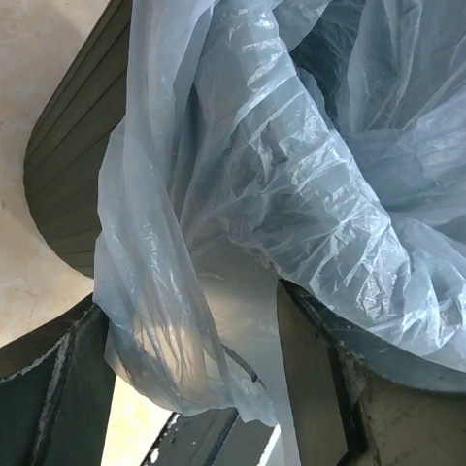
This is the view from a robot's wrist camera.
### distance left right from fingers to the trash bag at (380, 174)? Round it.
Right 4 in

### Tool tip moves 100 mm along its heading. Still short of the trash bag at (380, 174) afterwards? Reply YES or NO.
NO

